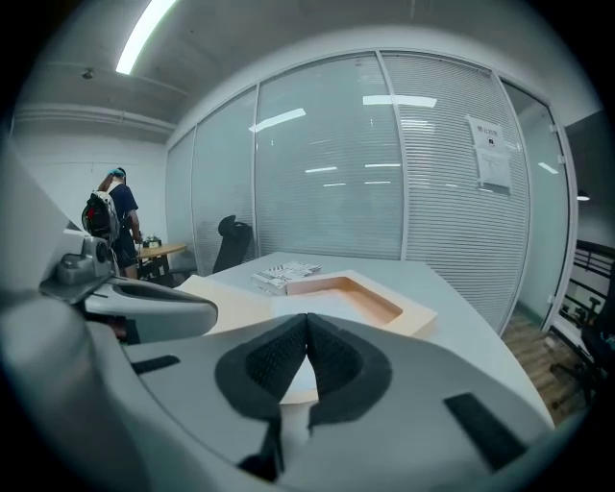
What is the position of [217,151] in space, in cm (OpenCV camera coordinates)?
(-94.9, -98.7, 123.9)

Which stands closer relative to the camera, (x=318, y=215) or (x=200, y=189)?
(x=318, y=215)

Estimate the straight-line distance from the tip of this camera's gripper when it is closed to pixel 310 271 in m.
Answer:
0.473

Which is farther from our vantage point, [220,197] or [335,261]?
[220,197]

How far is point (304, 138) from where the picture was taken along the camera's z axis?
903 millimetres

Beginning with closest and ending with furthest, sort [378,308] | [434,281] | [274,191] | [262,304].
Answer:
[378,308] → [262,304] → [434,281] → [274,191]

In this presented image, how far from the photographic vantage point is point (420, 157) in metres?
0.657

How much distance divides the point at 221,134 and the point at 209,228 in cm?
104.7

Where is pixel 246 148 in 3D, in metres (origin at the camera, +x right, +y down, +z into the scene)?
(-0.538, -0.851, 1.095)

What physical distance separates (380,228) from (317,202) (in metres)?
0.434

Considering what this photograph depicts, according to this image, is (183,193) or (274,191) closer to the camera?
(274,191)

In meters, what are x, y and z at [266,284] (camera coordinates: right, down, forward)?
(-0.140, 0.140, 0.480)

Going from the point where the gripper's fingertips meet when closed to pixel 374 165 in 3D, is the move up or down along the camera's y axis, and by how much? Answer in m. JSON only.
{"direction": "up", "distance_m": 0.531}

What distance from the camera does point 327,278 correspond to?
1.505 ft

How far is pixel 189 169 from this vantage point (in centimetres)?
149.1

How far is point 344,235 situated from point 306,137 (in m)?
0.746

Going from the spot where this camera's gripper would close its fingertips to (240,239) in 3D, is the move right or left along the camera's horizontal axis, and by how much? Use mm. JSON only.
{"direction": "left", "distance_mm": 479}

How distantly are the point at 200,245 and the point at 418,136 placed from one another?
7.645ft

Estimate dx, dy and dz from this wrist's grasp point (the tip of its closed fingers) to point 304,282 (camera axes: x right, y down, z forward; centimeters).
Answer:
(-0.3, 6.8, 33.9)

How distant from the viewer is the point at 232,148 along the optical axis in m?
1.158

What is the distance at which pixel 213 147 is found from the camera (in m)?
1.257

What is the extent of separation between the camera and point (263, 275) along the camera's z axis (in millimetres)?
541

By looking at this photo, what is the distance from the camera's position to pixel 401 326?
0.691 ft

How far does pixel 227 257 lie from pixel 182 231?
139.9cm

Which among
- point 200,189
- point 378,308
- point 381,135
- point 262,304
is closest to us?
point 378,308

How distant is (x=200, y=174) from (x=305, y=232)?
1.510 metres

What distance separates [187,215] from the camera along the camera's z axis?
161.7 centimetres
